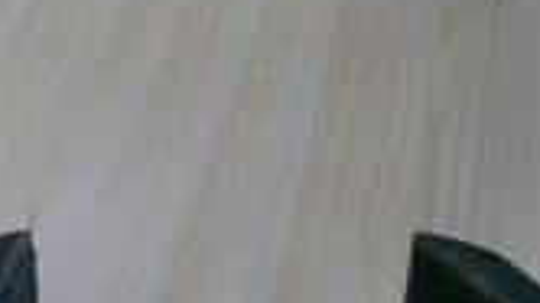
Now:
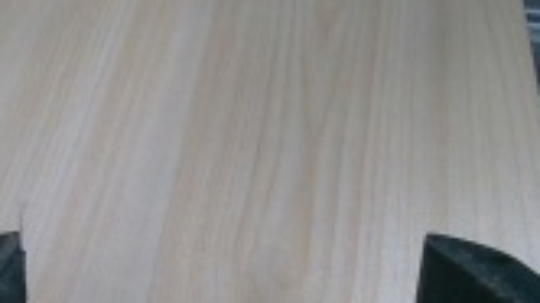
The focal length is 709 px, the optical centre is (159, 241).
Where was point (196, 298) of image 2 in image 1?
[327, 264]
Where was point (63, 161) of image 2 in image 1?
[201, 136]
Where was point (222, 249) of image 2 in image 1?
[351, 222]
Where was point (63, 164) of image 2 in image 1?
[201, 139]
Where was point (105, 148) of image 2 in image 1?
[240, 126]
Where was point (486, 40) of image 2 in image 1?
out of view
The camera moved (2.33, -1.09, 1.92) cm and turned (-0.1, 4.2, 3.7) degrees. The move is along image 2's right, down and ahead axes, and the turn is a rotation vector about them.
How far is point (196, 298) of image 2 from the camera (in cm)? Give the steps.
Match in image 1: (327, 264)
Lens distortion: small
Corrected for the turn = (327, 264) rotated by (0.1, -4.2, -3.7) degrees = (274, 253)
Shift in x = 274 - 196 = 78 px
Pixels from centre = 274 - 159 = 115 px
Depth = (focal length · move right - pixels from centre · move ahead) / shift = (709 · 2.33 - 115 · 1.92) / 78 = (1651.97 - 220.8) / 78 = 1431.17 / 78 = 18.3 cm
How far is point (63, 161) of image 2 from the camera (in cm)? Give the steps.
Match in image 1: (201, 136)
Lens distortion: small
Corrected for the turn = (201, 136) rotated by (0.1, -4.2, -3.7) degrees = (142, 134)
Shift in x = 142 - 63 = 79 px
Pixels from centre = 142 - 159 = -17 px
Depth = (focal length · move right - pixels from centre · move ahead) / shift = (709 · 2.33 - (-17) · 1.92) / 79 = (1651.97 - (-32.64)) / 79 = 1684.61 / 79 = 21.3 cm
